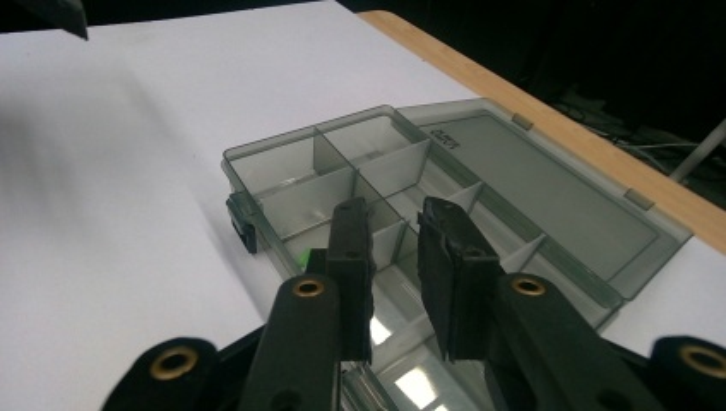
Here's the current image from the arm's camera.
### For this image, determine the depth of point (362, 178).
0.223 m

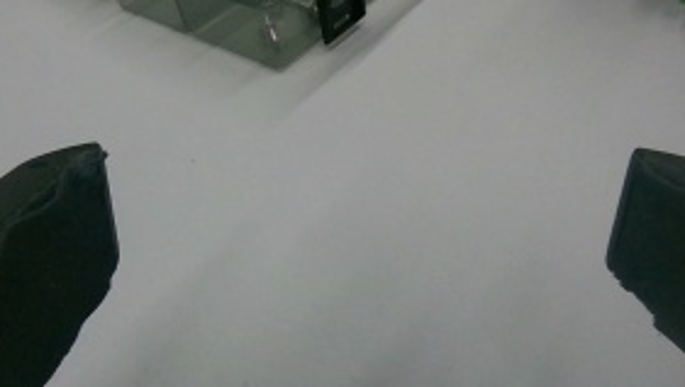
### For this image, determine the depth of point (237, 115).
0.216 m

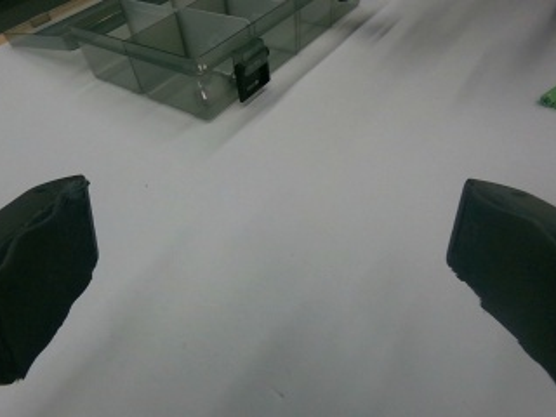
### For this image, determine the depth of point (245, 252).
0.163 m

